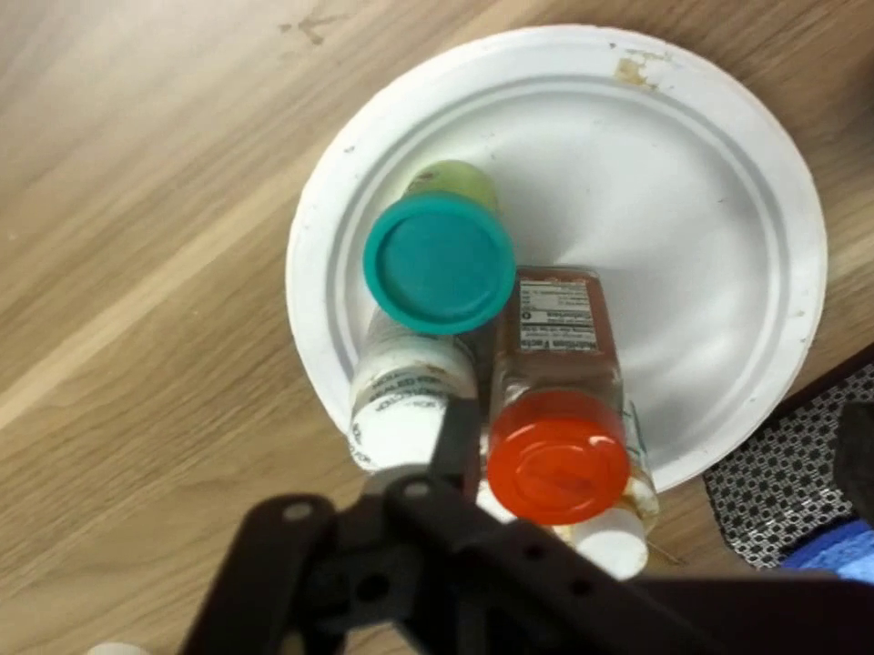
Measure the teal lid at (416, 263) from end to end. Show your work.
Actual size ≈ 5.0 cm
Endpoints: (363, 263), (514, 263)
Size in pixels = 514 - 363 = 151 px
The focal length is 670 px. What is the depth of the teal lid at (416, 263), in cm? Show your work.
Distance from the camera = focal length · actual size / size in pixels = 670 · 5.0 / 151 = 22.2 cm
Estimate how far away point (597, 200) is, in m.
0.269
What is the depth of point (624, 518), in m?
0.221
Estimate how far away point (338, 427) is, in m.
0.312
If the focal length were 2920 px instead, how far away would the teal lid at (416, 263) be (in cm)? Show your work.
Distance from the camera = focal length · actual size / size in pixels = 2920 · 5.0 / 151 = 96.7 cm
